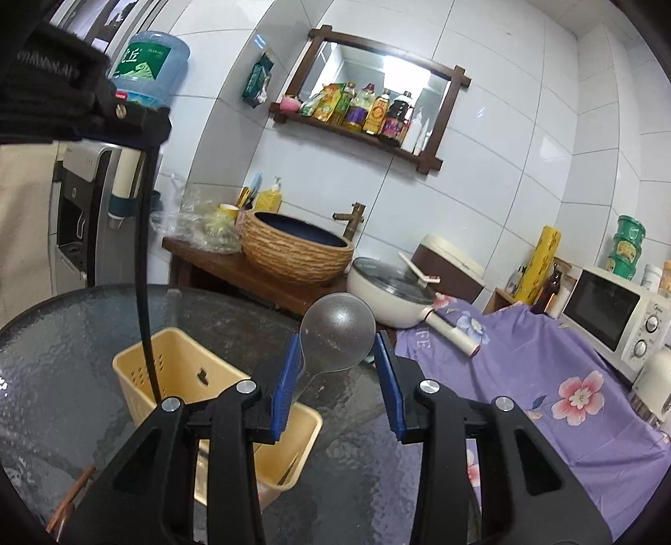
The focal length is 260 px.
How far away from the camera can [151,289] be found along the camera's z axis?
0.45 metres

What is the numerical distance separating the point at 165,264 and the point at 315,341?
90.8 cm

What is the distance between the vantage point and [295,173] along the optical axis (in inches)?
41.83

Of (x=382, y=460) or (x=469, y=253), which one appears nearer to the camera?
(x=382, y=460)

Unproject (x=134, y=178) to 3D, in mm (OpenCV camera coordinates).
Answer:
(-576, -264, 540)

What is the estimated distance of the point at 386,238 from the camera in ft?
3.55

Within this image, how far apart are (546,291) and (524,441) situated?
1006mm

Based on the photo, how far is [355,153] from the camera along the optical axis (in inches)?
39.84

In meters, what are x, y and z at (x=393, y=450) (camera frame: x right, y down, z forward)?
(0.089, 0.273, 0.316)

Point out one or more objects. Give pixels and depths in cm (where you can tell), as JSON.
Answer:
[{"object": "microwave", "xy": [608, 310]}, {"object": "wooden counter", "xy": [235, 273], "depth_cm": 69.3}, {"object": "woven basin", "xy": [294, 252], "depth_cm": 69.8}, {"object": "lidded cream pan", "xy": [390, 294], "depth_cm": 66.5}, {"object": "purple floral cloth", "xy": [545, 377]}, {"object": "grey translucent spoon", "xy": [338, 323], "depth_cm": 13.1}]

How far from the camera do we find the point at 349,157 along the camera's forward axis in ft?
3.34

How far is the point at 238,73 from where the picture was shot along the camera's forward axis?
65.3 centimetres

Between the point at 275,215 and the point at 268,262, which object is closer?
the point at 268,262

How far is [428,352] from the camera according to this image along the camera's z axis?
0.66 meters

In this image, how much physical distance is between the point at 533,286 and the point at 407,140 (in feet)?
2.61

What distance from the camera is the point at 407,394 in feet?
0.25

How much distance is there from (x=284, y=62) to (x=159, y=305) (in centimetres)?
108.5

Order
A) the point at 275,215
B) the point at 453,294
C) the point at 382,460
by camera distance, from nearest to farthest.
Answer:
the point at 382,460 → the point at 453,294 → the point at 275,215
